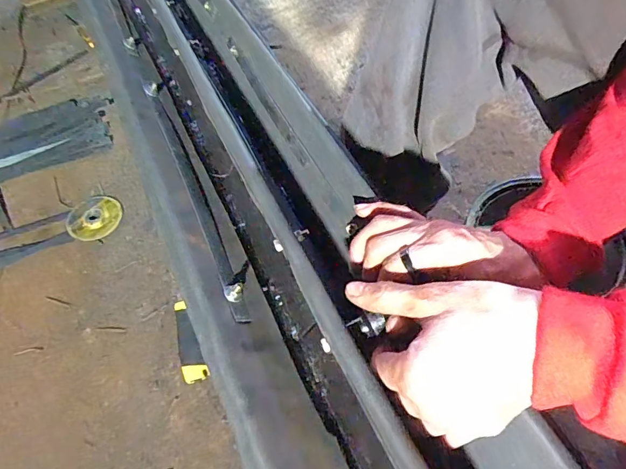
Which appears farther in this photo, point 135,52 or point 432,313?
point 135,52

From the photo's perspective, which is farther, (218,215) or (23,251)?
(23,251)

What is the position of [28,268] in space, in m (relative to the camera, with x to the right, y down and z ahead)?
(-0.480, 0.057, 0.725)

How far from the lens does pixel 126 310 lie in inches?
26.28

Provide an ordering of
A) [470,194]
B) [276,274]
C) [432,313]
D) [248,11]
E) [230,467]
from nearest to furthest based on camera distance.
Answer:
[432,313], [276,274], [230,467], [470,194], [248,11]

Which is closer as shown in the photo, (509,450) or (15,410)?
(509,450)

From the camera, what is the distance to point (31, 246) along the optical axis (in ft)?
2.443

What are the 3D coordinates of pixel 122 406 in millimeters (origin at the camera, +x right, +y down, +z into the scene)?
(-263, 238, 594)

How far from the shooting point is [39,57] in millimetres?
1039

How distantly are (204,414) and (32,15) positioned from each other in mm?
1136

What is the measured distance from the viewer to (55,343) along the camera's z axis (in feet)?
2.135

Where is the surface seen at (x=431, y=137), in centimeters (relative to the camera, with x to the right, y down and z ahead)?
(13.0, -10.6, 46.8)

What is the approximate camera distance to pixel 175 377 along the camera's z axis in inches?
23.84

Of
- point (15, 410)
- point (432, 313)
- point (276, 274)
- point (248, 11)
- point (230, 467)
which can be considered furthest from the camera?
point (248, 11)

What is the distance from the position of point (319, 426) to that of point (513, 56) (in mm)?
353

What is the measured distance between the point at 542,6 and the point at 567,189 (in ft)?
0.486

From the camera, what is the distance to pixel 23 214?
779mm

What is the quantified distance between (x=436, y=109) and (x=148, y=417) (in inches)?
20.99

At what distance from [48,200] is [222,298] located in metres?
0.619

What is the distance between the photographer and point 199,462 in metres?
0.543

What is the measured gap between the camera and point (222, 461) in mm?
540

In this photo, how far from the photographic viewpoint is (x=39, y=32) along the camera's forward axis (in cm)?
107.4

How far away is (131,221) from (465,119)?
0.576 metres
